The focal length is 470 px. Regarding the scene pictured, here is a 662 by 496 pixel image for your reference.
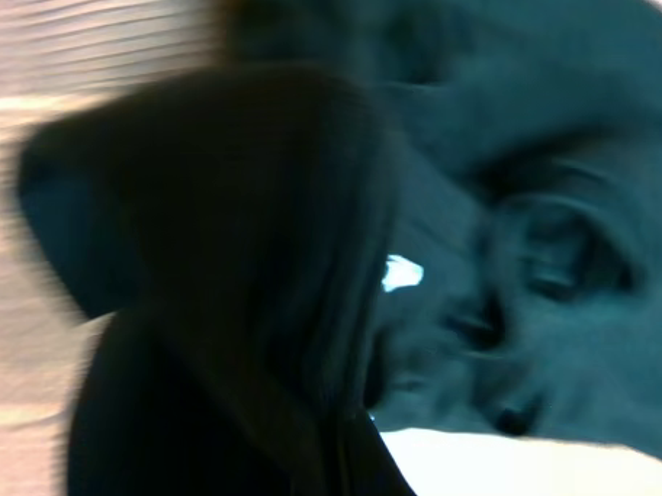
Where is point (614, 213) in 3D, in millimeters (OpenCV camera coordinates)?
(132, -16, 221)

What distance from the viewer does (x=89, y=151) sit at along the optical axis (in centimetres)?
19.1

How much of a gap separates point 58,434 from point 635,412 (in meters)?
0.329

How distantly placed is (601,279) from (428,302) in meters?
0.087

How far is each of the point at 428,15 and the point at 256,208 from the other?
0.347 feet

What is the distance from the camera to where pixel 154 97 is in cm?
19.4

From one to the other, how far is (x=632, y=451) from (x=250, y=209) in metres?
0.282

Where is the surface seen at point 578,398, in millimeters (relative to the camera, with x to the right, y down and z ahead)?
(138, 84, 264)

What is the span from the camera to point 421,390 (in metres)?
0.254

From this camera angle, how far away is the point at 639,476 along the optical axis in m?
0.305

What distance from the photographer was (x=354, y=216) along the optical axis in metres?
0.208

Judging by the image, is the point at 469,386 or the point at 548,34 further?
the point at 469,386

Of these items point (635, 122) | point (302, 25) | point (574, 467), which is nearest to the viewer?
point (302, 25)

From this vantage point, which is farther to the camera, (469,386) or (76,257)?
(469,386)

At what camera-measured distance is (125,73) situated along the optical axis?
0.196 m

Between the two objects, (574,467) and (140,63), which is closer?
(140,63)

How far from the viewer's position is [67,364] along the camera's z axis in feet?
0.812

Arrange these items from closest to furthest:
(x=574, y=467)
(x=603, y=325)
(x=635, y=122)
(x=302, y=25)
1. (x=302, y=25)
2. (x=635, y=122)
3. (x=603, y=325)
4. (x=574, y=467)

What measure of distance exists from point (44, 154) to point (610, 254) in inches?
10.37

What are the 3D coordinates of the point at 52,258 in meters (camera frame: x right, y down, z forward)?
(-0.127, 0.005, 0.211)

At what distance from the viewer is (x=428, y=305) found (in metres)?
0.234

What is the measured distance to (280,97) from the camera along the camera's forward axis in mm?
195

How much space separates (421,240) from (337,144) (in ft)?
0.196
